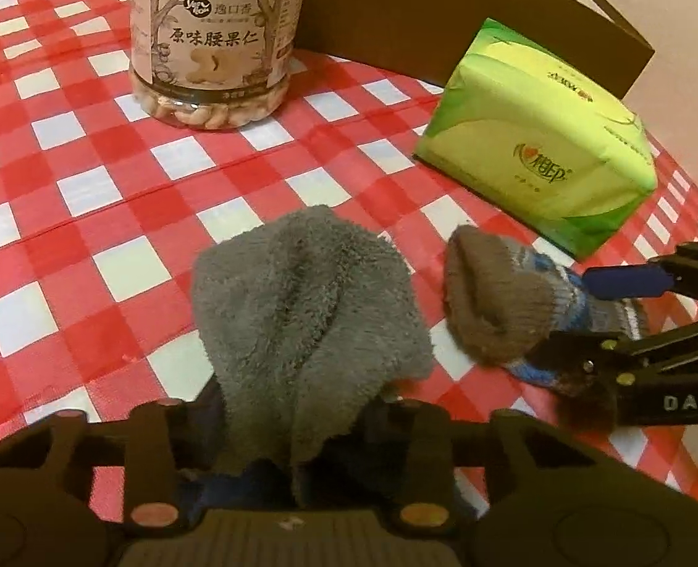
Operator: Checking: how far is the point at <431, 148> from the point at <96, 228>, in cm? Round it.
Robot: About 19 centimetres.
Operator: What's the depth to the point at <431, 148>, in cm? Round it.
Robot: The point at <431, 148> sits about 27 centimetres away.
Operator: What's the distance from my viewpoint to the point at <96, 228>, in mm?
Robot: The camera is 189 millimetres from the point at <96, 228>.
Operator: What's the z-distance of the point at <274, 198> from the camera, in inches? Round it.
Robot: 9 inches.
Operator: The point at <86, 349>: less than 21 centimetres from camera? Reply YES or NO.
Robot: YES
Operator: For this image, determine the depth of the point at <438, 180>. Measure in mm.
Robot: It's 275 millimetres away.
